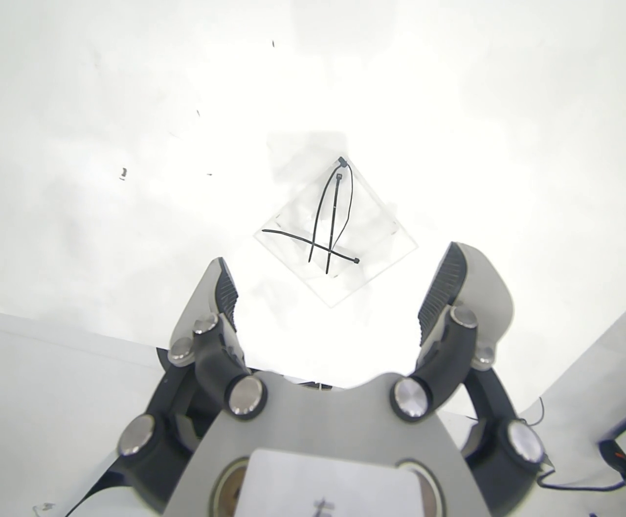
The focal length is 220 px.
Q1. how far apart the surface at (x=531, y=333) and the surface at (x=583, y=212)
A1. ~13.9 centimeters

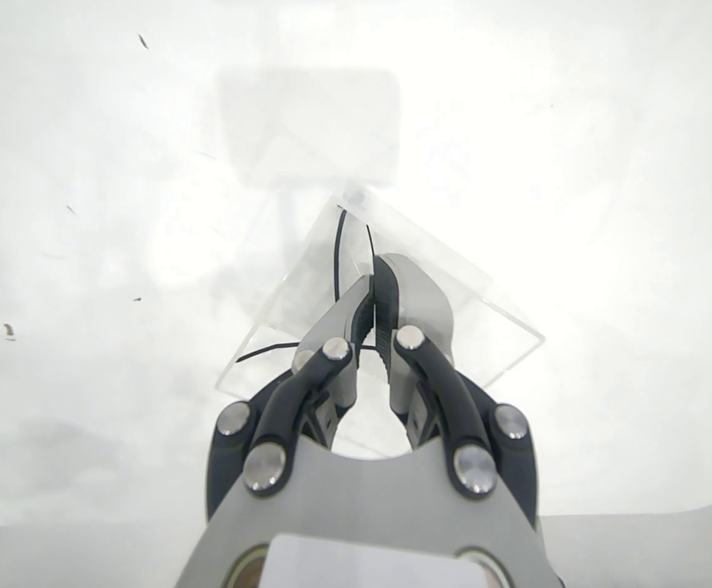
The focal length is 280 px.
Q2. how far apart the surface at (x=139, y=225) and the surface at (x=650, y=25)
A2. ~21.2 centimeters

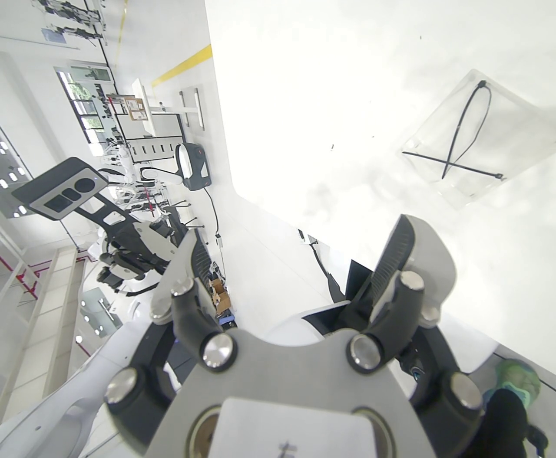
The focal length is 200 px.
Q3. how far apart the surface at (x=207, y=155) and the surface at (x=134, y=50)
A3. ~315.3 centimeters

